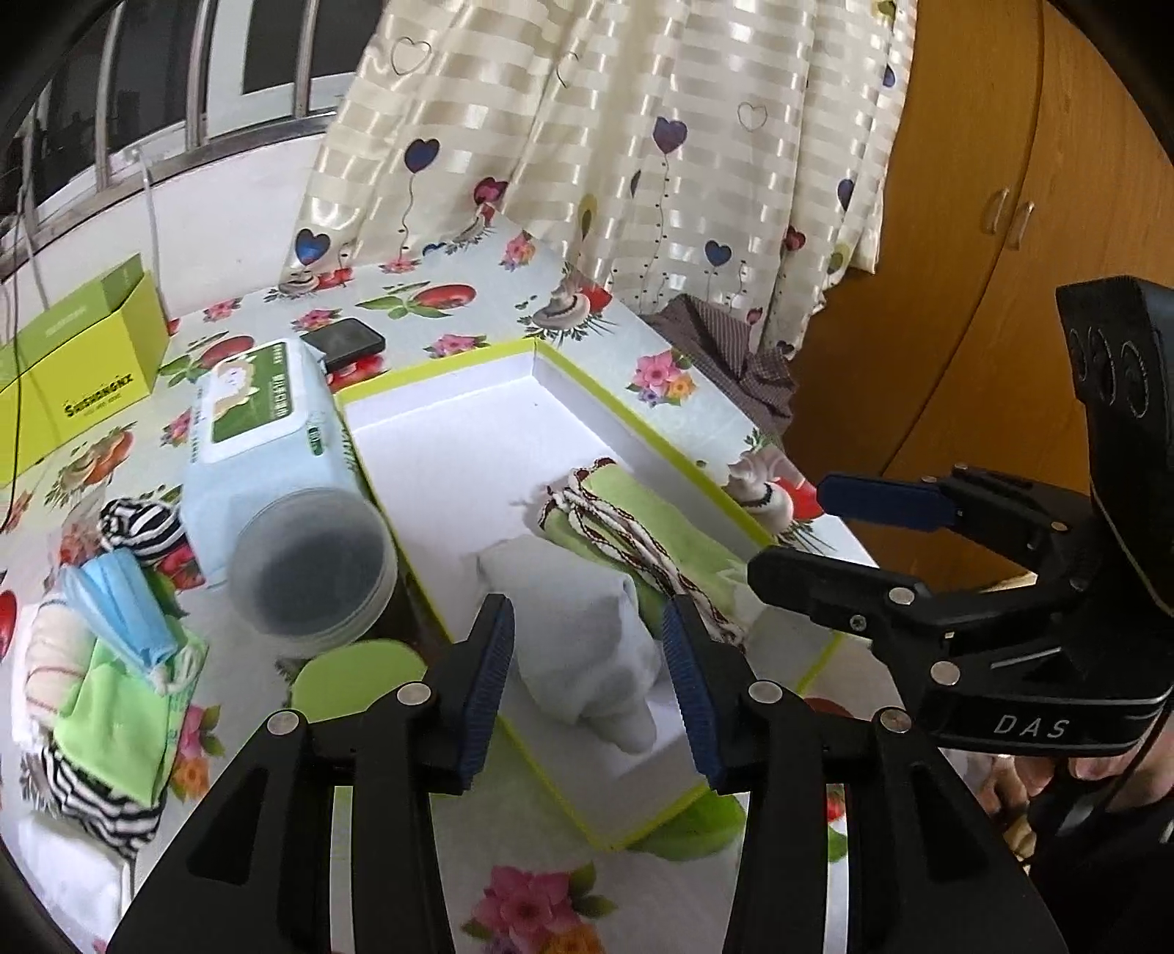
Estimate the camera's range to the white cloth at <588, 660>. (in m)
0.147 meters

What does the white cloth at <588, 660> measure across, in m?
0.047 meters

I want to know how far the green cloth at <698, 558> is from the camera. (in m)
0.200 meters

